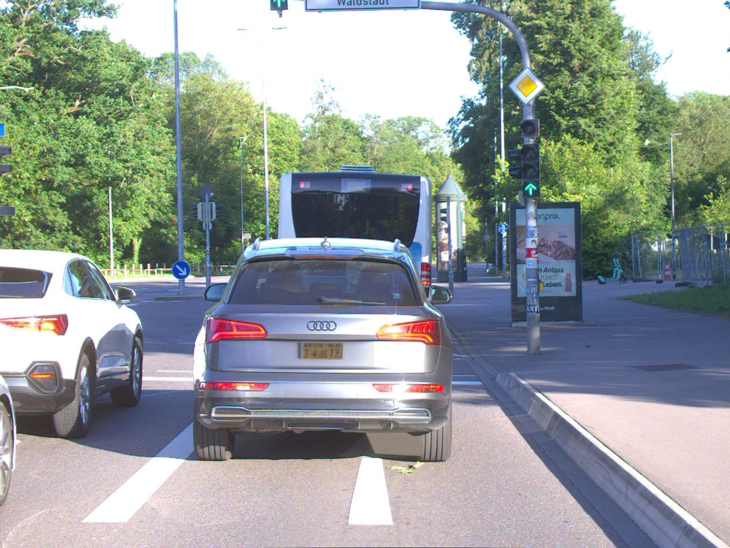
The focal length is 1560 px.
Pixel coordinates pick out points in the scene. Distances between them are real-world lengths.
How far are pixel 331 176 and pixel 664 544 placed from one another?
16948 mm

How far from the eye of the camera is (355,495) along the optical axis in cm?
1010

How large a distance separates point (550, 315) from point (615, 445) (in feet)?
64.1

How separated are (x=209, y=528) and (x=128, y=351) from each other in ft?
19.1

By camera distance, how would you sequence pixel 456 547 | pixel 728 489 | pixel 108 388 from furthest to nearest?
pixel 108 388, pixel 728 489, pixel 456 547

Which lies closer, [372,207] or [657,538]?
[657,538]

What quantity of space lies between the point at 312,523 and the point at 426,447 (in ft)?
7.28

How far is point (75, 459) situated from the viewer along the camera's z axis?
11.6 meters

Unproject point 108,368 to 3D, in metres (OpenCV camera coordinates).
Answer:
(-2.19, 0.80, 13.40)

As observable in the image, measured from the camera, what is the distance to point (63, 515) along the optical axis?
9103mm

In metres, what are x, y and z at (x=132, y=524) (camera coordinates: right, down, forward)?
(-1.31, 1.40, 8.84)

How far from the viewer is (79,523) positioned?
29.1 feet

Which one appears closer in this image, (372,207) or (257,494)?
(257,494)

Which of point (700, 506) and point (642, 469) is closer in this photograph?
point (700, 506)

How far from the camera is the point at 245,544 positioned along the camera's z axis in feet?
27.1

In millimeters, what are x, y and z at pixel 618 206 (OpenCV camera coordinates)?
(11691, -3103, 71787)

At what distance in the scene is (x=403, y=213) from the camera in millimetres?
24985

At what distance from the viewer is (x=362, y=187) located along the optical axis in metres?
25.0

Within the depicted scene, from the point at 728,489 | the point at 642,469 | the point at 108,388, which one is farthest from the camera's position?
the point at 108,388

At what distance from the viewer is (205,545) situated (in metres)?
8.26

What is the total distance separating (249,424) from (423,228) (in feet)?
47.9

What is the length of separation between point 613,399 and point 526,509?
5.25 metres

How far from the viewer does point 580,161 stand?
75230mm
